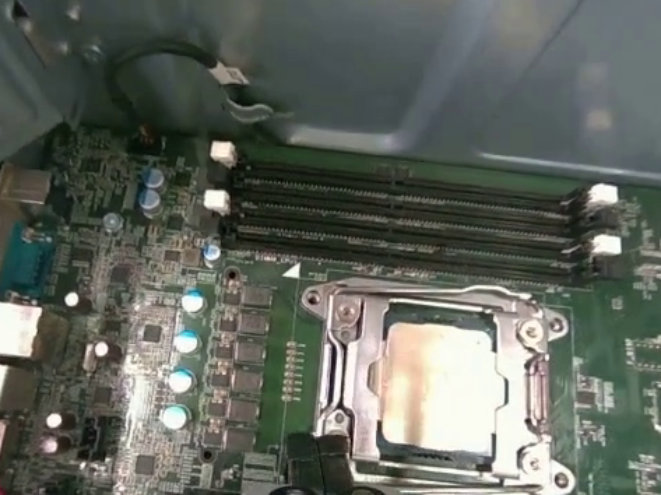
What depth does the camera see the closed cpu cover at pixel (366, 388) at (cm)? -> Around 19.9 centimetres
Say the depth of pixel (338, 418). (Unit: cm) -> Around 19.7 centimetres
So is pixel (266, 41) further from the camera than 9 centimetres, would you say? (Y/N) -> Y
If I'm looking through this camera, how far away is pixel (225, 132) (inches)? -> Around 8.8 inches
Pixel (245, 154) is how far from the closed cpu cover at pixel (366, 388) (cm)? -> Around 10.0 centimetres
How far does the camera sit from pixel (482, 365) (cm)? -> Around 20.5 centimetres
